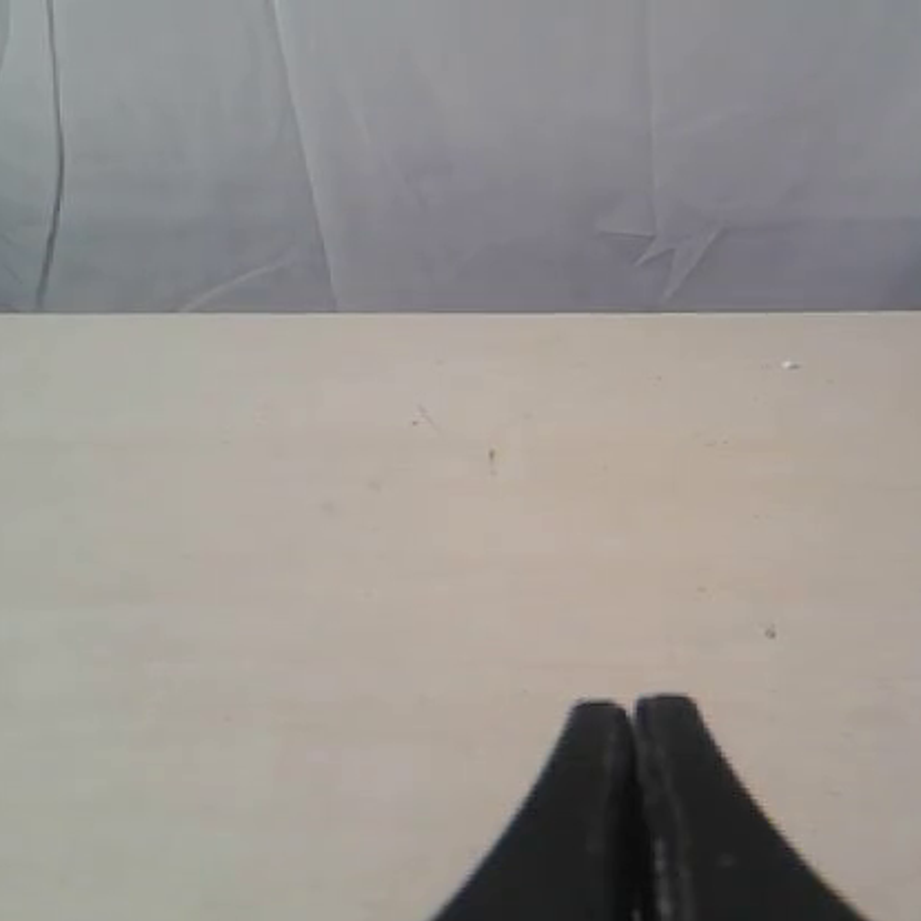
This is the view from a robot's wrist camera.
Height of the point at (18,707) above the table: 0.000 m
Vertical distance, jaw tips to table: 0.191 m
